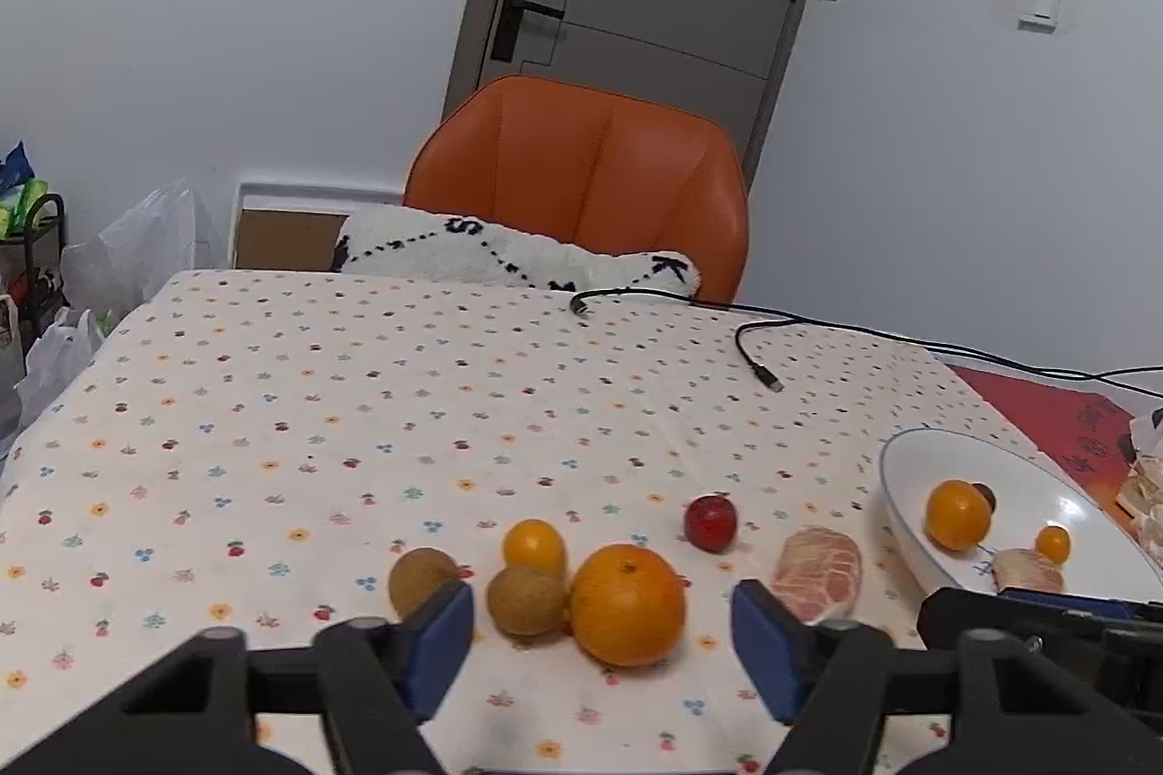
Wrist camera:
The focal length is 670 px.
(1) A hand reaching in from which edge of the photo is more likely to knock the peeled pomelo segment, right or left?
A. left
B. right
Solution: B
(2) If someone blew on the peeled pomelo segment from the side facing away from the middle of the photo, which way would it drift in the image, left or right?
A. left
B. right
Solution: A
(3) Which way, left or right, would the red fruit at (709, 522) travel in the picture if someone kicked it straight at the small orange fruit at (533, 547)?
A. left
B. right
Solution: A
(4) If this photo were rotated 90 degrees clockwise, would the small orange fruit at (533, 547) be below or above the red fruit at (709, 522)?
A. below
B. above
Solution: B
